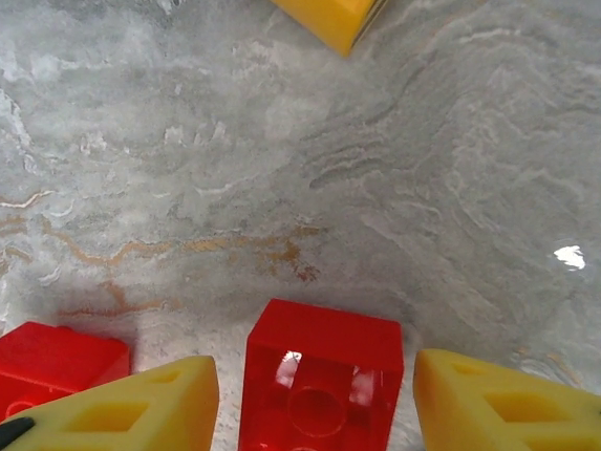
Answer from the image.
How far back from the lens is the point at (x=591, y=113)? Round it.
Looking through the camera, the point at (x=591, y=113) is about 8 cm away.

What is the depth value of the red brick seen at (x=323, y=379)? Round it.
Measured from the camera, the red brick seen at (x=323, y=379) is 8 cm away.

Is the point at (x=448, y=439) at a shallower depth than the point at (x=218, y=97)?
yes

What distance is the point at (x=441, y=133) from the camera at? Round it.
Seen from the camera, the point at (x=441, y=133) lies at a depth of 9 cm.

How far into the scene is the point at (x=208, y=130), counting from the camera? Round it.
The estimated depth of the point at (x=208, y=130) from the camera is 10 cm.

